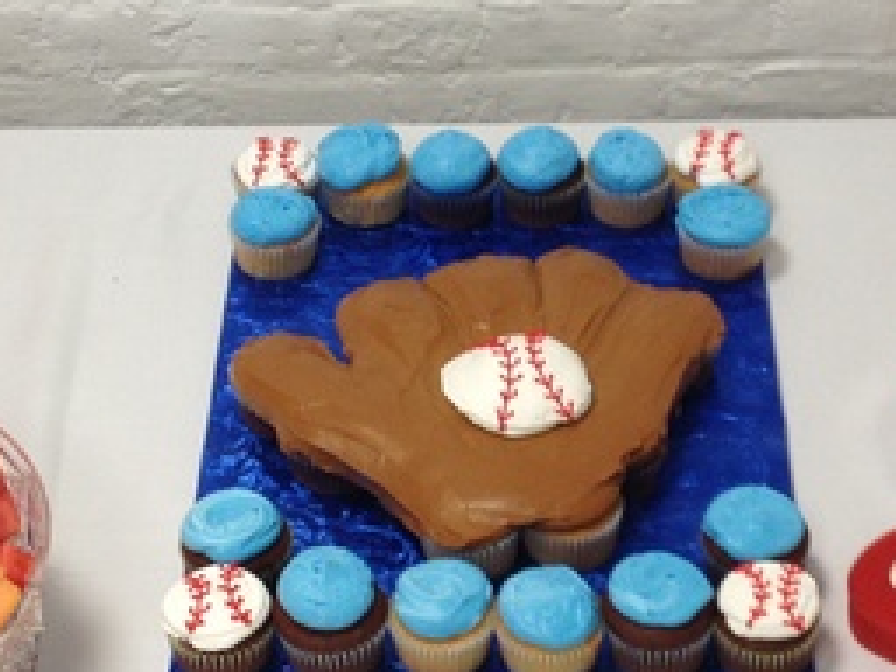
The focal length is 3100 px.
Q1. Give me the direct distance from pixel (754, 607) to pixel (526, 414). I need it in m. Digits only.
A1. 0.18

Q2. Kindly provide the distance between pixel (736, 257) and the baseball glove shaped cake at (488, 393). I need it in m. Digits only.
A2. 0.22

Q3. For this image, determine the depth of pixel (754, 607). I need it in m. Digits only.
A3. 1.52

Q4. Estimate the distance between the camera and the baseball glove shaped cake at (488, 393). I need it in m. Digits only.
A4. 1.64

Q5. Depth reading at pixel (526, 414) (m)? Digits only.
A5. 1.62

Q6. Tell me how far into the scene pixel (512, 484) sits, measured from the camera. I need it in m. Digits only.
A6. 1.59

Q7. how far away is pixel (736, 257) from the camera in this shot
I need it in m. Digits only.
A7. 1.78

